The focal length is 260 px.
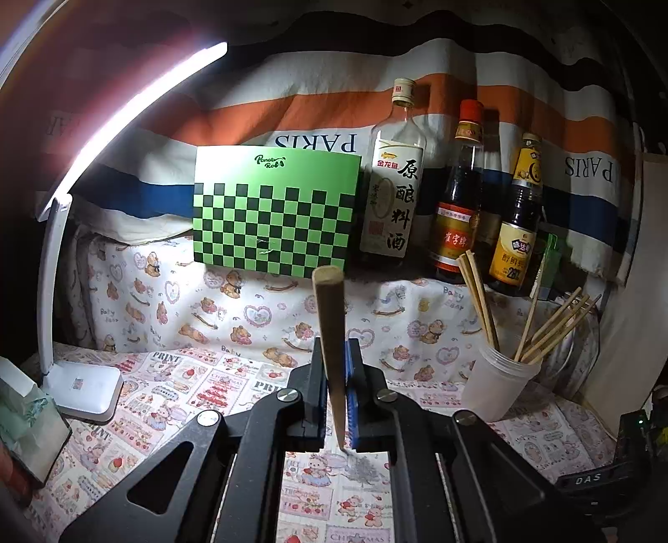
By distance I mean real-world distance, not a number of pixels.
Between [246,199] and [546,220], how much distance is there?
46.7 centimetres

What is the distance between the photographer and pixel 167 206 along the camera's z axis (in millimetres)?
304

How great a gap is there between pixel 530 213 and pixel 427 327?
22.0 centimetres

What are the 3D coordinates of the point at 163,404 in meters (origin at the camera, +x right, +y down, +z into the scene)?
(-0.195, 0.145, 0.223)

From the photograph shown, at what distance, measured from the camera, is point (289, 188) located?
0.24 m

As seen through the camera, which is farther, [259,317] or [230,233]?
[259,317]

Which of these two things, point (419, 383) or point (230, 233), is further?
point (419, 383)

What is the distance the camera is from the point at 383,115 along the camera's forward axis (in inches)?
12.60

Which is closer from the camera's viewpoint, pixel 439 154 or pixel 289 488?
pixel 289 488

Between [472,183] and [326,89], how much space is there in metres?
0.23

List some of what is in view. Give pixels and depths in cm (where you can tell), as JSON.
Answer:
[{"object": "brown wooden chopstick", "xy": [330, 326]}, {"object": "white desk lamp", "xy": [79, 393]}, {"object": "tissue pack", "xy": [25, 426]}, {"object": "frosted plastic cup", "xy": [501, 384], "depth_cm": 24.2}, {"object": "green checkered box", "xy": [276, 209], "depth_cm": 24.6}]

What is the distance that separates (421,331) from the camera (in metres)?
0.32

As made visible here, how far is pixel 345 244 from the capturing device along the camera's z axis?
258 millimetres

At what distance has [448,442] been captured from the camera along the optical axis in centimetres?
5.8

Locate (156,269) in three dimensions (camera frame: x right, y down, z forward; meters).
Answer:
(-0.247, -0.013, 0.300)

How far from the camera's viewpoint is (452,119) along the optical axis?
271mm

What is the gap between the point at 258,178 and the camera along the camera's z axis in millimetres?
235

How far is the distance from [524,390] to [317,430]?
444 millimetres
